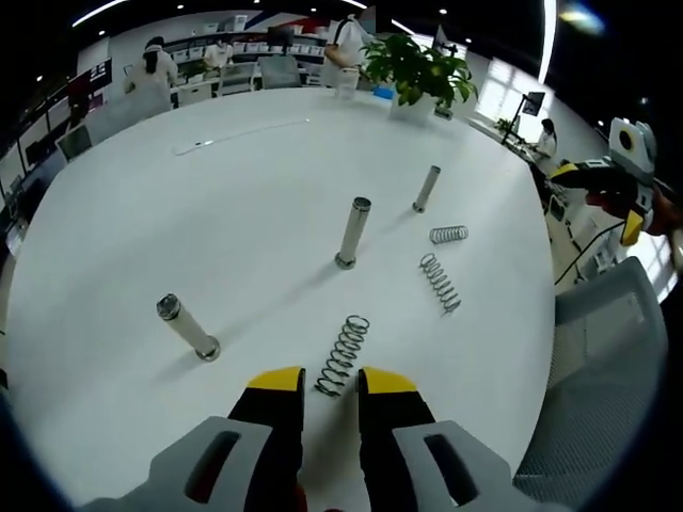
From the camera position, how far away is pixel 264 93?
0.70 m

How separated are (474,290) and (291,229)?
7.06 inches

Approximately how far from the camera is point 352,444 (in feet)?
0.32

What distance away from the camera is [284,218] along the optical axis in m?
0.20

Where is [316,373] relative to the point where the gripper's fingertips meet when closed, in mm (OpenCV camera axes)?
(-15, 5, 7)

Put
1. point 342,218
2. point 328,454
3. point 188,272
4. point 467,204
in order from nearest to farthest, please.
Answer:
point 328,454, point 188,272, point 342,218, point 467,204

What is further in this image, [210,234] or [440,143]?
[440,143]

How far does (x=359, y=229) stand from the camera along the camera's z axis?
14.9 cm

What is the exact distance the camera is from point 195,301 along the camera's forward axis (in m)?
0.14

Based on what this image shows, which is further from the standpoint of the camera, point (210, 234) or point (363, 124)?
point (363, 124)

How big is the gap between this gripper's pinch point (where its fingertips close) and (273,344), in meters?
0.05

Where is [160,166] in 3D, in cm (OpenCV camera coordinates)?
(-27.3, -15.4, 24.7)

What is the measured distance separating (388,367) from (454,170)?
0.42 meters

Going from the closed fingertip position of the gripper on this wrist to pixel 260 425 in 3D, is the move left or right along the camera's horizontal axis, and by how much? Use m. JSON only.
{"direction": "left", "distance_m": 0.028}

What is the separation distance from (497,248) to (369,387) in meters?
0.26

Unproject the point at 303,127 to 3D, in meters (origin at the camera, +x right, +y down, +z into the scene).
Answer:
(-0.065, -0.279, 0.391)

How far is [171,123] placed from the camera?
413mm

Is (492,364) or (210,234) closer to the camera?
(492,364)

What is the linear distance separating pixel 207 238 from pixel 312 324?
0.12 metres

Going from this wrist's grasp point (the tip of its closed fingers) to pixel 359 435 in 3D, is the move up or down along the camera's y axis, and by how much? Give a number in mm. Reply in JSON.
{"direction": "down", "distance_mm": 38}

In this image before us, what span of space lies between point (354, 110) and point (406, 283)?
2.135 feet

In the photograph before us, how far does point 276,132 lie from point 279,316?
1.174ft

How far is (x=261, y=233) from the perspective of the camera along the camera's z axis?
0.19 m

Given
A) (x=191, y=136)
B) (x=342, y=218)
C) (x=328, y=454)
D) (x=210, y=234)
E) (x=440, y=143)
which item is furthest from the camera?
(x=440, y=143)

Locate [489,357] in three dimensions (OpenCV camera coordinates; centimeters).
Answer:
(12.5, 7.5, 14.2)

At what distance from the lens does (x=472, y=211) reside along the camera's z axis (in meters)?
0.28

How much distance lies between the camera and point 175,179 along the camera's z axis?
227 mm
